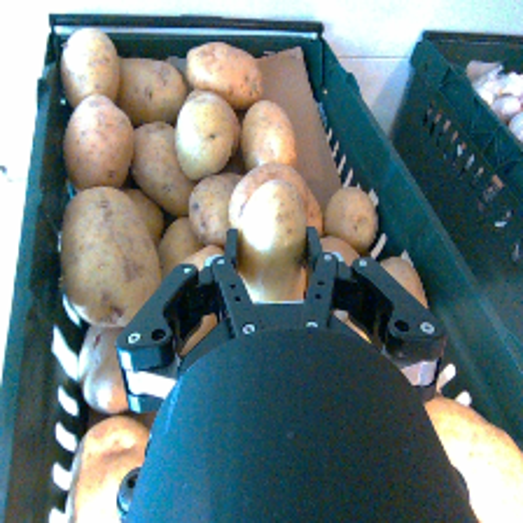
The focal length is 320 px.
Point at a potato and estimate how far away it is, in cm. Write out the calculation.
Pixel: (99, 141)
Endpoints: (64, 141), (131, 141)
Apparent size = 131 - 64 = 67 px
Physical size: about 6.5 cm
Depth = focal length * physical size / apparent size = 320 * 6.5 / 67 = 31.0 cm
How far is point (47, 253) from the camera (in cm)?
25.9
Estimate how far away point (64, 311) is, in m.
0.277
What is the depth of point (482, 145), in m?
0.469
